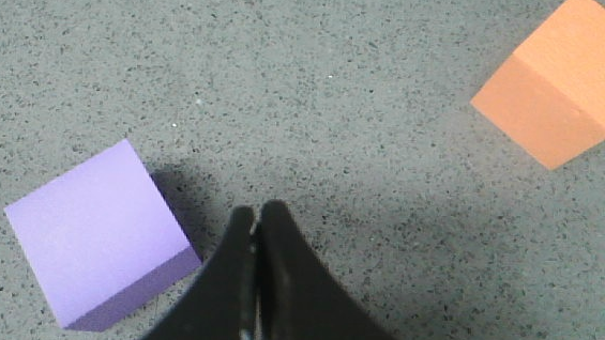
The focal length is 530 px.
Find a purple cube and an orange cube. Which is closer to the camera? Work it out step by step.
Purple cube: pixel (100, 233), depth ≈ 23.1 cm
Orange cube: pixel (548, 98), depth ≈ 27.2 cm
Depths: 23.1 < 27.2
Closer: purple cube
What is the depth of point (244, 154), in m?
0.309
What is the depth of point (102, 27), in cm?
34.3
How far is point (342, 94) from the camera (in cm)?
32.7
